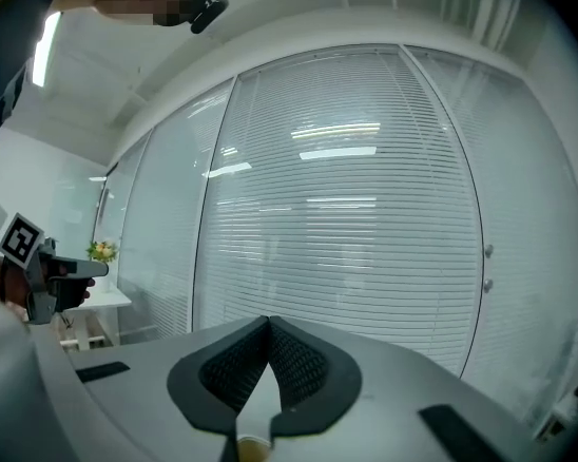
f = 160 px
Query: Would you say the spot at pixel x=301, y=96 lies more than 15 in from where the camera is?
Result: Yes
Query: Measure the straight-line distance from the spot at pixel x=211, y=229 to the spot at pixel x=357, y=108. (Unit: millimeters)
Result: 717
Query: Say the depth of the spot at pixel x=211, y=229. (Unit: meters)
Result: 0.591
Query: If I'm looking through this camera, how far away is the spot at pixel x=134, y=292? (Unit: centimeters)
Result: 73.4
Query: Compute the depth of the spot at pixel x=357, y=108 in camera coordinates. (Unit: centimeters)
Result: 47.2
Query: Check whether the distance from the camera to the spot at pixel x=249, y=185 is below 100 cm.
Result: Yes
